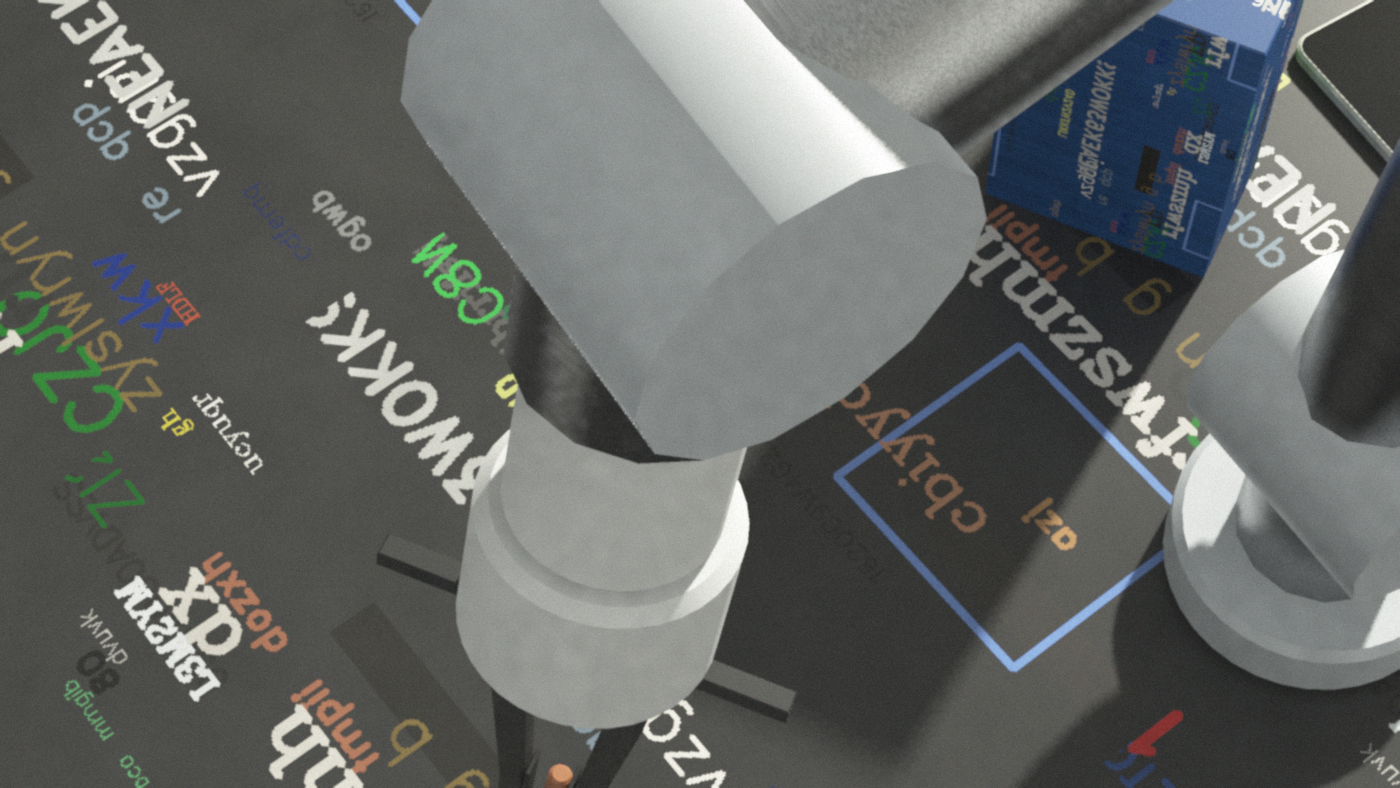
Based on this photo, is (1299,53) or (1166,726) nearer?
(1166,726)

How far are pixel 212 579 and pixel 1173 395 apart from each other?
43.4cm

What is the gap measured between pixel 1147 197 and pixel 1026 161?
5.8 cm

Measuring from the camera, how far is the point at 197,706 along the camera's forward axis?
113.4cm

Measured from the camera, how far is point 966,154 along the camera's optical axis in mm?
1266

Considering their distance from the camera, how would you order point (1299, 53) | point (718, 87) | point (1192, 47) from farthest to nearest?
point (1299, 53) > point (1192, 47) > point (718, 87)

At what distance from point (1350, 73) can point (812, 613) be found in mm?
382

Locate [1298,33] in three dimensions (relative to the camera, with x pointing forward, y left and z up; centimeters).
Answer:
(129.8, -29.1, 17.5)

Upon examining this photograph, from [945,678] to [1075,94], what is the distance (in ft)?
0.849

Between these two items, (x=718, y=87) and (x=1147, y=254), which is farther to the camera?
(x=1147, y=254)

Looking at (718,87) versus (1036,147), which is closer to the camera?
(718,87)

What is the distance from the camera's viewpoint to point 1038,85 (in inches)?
23.90

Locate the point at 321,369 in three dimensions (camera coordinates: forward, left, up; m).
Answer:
(1.214, 0.172, 0.011)

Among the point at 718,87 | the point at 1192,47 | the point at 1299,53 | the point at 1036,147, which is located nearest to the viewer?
the point at 718,87

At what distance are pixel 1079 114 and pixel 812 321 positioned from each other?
597 millimetres

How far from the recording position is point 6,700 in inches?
44.74

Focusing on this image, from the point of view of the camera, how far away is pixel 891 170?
0.568 m

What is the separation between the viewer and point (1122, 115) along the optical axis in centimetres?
115.7

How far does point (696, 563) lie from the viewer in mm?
712

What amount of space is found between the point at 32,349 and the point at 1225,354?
0.541 m

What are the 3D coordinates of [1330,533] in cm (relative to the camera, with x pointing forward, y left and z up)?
(102.0, -24.0, -5.3)

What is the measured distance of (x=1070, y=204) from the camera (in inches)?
48.43

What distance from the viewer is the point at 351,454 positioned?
119.2 cm
